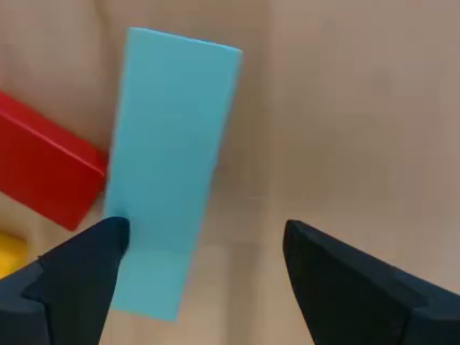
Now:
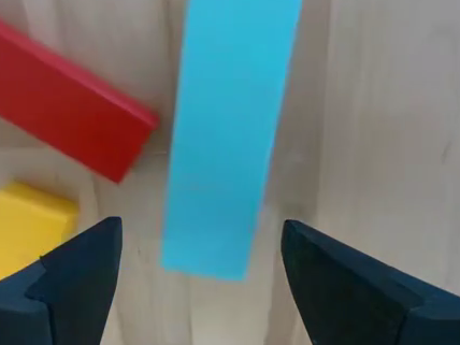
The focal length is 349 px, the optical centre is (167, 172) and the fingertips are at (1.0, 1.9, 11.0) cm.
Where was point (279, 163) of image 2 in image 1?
[223, 205]
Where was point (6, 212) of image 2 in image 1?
out of view
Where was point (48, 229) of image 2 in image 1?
out of view
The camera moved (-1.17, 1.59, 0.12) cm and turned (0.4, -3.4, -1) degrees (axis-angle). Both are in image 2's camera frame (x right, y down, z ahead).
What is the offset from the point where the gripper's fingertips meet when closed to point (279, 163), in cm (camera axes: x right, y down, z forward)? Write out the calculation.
Same point in image 1: (223, 205)
Lens distortion: small
Without the rotation = (223, 205) rotated by (-0.4, 3.4, 1) degrees = (244, 209)
Shift in y = 209 − 163 = 46 px
Pixels from centre = 209 − 172 = 37 px
Depth = (focal length × move down − pixels from centre × move ahead) ÷ shift = (349 × 1.59 − 37 × 0.12) ÷ 46 = (554.91 − 4.44) ÷ 46 = 550.47 ÷ 46 = 12.0 cm
Right of the camera = (x − centre x) × depth ÷ focal length = (279 − 167) × 12.0 ÷ 349 = 3.9 cm
Down from the camera = (y − centre y) × depth ÷ focal length = (163 − 172) × 12.0 ÷ 349 = -0.3 cm
From the fingertips = (right, down, depth) − fingertips = (3.9, -0.3, 12.0) − (1.0, 1.9, 11.0) = (2.9, -2.2, 1.0) cm
Between the fingers? no
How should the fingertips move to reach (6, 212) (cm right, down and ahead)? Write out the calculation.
Same point in image 1: out of view, so can't triangulate
Depth ≈ 12.7 cm
Right of the camera = (x − centre x) × depth ÷ focal length = (6 − 167) × 12.7 ÷ 349 = -5.9 cm
Down from the camera = (y − centre y) × depth ÷ focal length = (212 − 172) × 12.7 ÷ 349 = 1.5 cm
From the fingertips = (right, down, depth) − fingertips = (-5.9, 1.5, 12.7) − (1.0, 1.9, 11.0) = (-6.9, -0.4, 1.7) cm
Between the fingers? no
